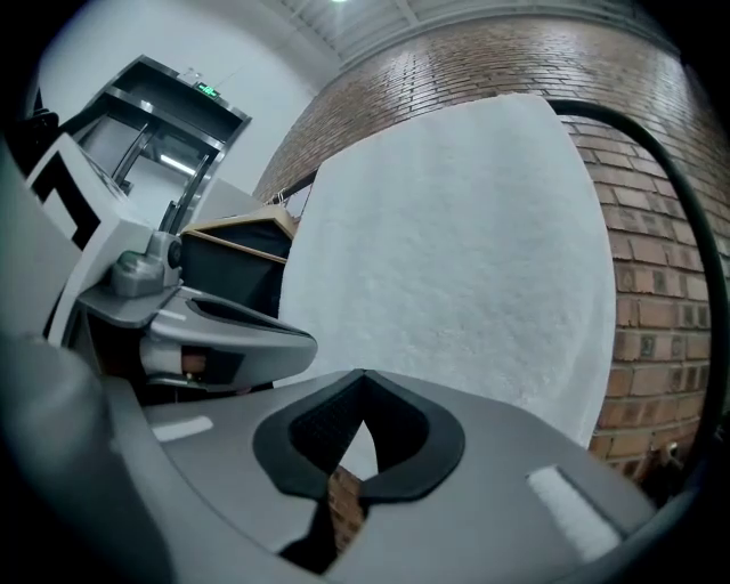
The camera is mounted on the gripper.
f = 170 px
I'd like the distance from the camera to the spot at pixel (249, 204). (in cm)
96.0

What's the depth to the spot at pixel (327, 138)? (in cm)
84.6

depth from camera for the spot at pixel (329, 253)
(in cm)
22.7

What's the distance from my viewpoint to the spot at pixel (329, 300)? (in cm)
20.6

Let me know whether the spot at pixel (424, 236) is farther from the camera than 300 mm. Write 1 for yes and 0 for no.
0

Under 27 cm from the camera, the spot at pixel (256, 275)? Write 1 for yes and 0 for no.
0

